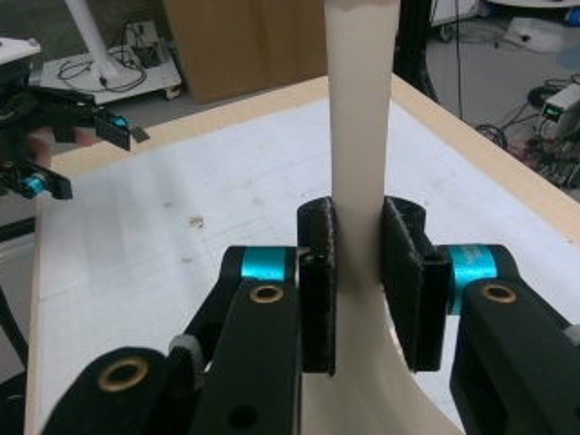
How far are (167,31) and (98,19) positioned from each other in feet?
1.15

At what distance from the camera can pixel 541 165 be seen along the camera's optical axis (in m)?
1.40

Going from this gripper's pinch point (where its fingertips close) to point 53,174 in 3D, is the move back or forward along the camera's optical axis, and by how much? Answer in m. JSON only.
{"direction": "forward", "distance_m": 0.218}

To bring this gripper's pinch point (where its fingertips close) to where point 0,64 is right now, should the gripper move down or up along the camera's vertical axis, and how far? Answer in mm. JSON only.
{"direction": "up", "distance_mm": 123}

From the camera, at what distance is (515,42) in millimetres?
2201

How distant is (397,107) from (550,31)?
229.9 centimetres

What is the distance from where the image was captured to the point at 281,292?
0.07 meters

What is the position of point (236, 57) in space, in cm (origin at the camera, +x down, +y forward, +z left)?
(-76.7, 190.1, 25.2)

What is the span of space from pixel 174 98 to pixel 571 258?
1965 mm

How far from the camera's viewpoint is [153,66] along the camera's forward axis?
211.0cm

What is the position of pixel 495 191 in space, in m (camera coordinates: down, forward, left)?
(-0.031, 0.442, -0.240)

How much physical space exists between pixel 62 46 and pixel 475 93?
2.26 metres

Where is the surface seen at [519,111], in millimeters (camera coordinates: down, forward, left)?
(-481, 1708, -1039)

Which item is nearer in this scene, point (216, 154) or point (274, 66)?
point (216, 154)

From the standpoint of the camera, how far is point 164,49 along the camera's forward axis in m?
2.21

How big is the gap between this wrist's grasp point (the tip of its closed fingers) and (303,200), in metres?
0.36

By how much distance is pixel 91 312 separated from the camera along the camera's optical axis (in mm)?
390

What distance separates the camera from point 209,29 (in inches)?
70.46

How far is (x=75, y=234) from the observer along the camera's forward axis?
470 mm

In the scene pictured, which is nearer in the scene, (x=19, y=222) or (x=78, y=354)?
(x=78, y=354)

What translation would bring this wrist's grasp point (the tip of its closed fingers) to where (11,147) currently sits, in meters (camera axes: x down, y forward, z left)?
(-0.064, 0.226, 0.244)

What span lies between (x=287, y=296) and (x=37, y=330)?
408 millimetres

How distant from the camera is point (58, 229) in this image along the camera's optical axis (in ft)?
1.57

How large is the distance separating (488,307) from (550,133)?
1760 millimetres

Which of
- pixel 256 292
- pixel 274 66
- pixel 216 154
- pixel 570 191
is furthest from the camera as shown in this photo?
pixel 274 66

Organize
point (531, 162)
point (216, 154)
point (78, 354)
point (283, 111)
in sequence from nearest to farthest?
1. point (78, 354)
2. point (216, 154)
3. point (283, 111)
4. point (531, 162)

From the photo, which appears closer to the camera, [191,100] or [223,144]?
[223,144]
